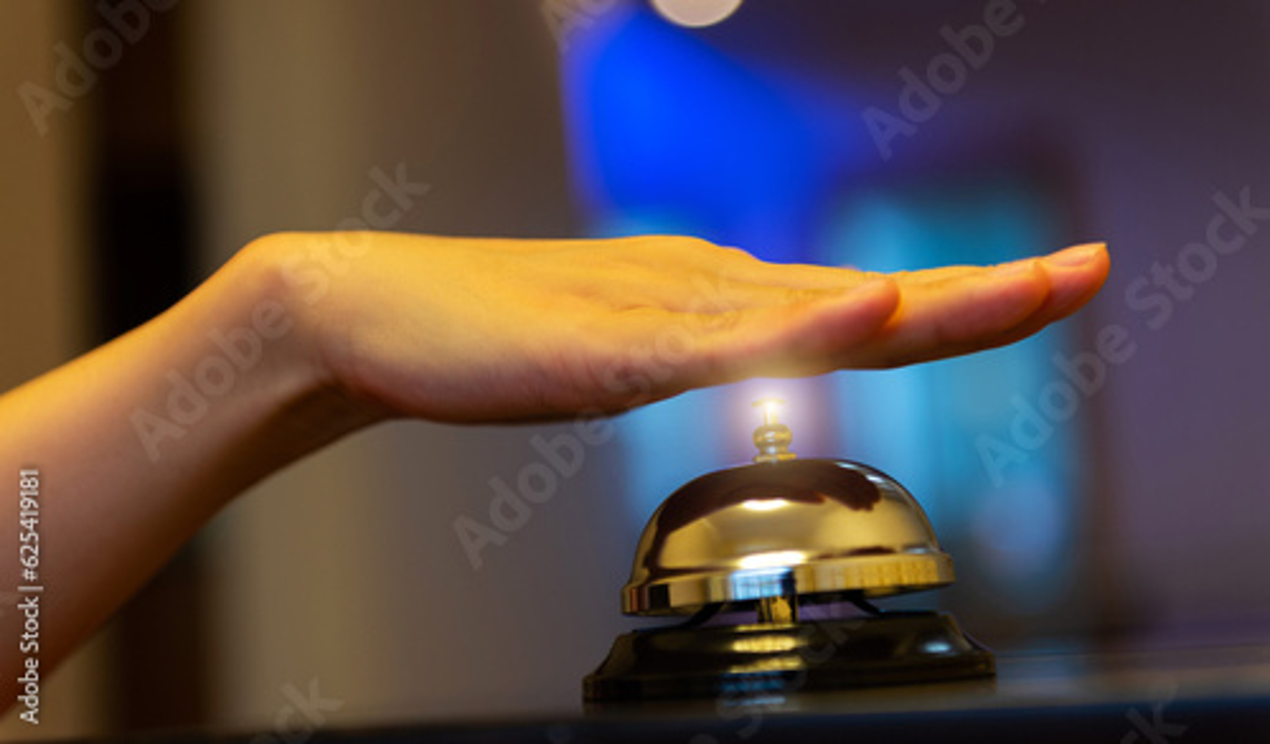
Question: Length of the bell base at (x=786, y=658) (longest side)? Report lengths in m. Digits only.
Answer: 0.085

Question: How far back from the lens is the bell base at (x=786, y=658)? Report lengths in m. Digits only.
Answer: 0.398

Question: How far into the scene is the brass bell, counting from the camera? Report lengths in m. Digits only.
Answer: 0.414

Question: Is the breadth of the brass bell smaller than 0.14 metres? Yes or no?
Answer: Yes

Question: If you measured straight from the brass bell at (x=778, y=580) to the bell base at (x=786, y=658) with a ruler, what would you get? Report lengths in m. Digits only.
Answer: 0.022

